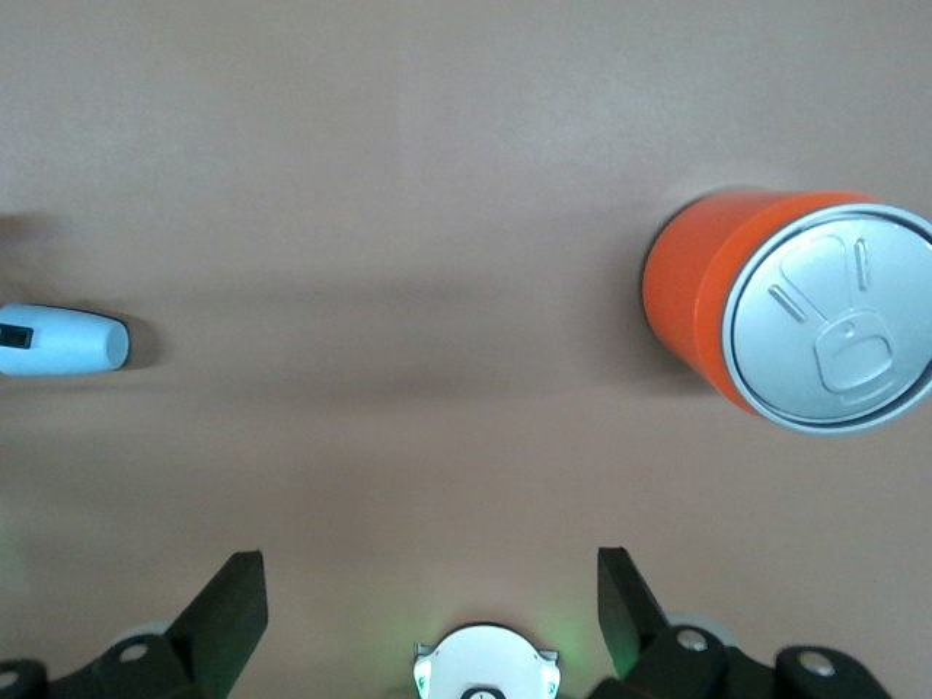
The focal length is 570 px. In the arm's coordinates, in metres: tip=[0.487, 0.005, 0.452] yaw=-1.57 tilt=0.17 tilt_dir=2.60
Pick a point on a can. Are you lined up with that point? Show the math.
Can: at (791, 297)
Spot straight below the gripper: (492, 297)
Error right in the picture ≈ 0.216 m
Error up in the picture ≈ 0.033 m
Picture right, in the arm's axes = (cos(yaw), sin(yaw)) = (cos(-1.57), sin(-1.57)) = (0.001, -1.000)
Picture up, in the arm's axes = (-sin(yaw), cos(yaw)) = (1.000, 0.001)
Move = error right × picture right + error up × picture up = 0.216 × (0.001, -1.000) + 0.033 × (1.000, 0.001) = (0.033, -0.216) m
Target = tip + move = (0.487, 0.005) + (0.033, -0.216) = (0.520, -0.211) m
Distance to move = √(0.033² + (-0.216)²) = 0.219 m
Lined up (within 0.02 m)? 0.219 ≥ 0.02, so no
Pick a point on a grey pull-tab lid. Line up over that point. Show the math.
Grey pull-tab lid: at (826, 334)
Spot straight below the gripper: (492, 297)
Error right in the picture ≈ 0.242 m
Error up in the picture ≈ 0.008 m (as if seen from straight overhead; perspective puts the point's pixel below the landing spot)
Picture right, in the arm's axes = (cos(yaw), sin(yaw)) = (cos(-1.57), sin(-1.57)) = (0.001, -1.000)
Picture up, in the arm's axes = (-sin(yaw), cos(yaw)) = (1.000, 0.001)
Move = error right × picture right + error up × picture up = 0.242 × (0.001, -1.000) + 0.008 × (1.000, 0.001) = (0.008, -0.242) m
Target = tip + move = (0.487, 0.005) + (0.008, -0.242) = (0.495, -0.237) m
Distance to move = √(0.008² + (-0.242)²) = 0.242 m
Lined up before moving (within 0.02 m)? 0.242 ≥ 0.02, so no
